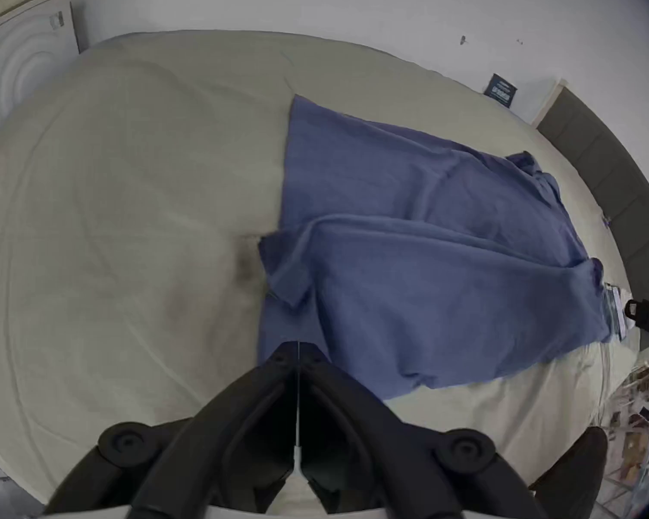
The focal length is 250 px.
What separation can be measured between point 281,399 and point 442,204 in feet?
0.846

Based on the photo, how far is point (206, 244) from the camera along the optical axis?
0.174 m

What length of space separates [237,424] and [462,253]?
234mm

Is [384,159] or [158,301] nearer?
[158,301]

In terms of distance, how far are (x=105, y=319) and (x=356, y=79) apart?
0.551 metres

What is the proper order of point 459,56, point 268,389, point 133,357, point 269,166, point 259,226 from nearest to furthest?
point 268,389 < point 133,357 < point 259,226 < point 269,166 < point 459,56

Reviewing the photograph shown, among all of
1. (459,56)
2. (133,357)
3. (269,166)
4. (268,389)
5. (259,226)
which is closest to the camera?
(268,389)

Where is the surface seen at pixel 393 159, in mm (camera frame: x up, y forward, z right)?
(116, 265, 83)

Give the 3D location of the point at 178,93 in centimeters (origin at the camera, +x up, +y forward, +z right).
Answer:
(24.4, 25.9, -21.1)

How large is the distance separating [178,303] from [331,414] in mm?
133

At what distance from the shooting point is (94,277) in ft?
0.442

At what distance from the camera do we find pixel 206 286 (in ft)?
0.527

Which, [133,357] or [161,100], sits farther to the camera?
[161,100]

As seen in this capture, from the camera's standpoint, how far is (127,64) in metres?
0.297

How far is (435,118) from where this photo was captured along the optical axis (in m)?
0.397

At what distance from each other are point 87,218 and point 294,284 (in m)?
0.203

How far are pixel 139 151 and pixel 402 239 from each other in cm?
28.7

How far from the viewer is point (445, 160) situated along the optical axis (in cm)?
28.8

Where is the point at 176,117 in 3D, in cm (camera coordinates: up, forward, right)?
(17.6, 23.2, -18.2)

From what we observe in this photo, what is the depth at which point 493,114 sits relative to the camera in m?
0.591

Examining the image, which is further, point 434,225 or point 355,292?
point 434,225

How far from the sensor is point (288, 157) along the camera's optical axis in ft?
0.768

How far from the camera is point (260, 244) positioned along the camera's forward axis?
18.1cm
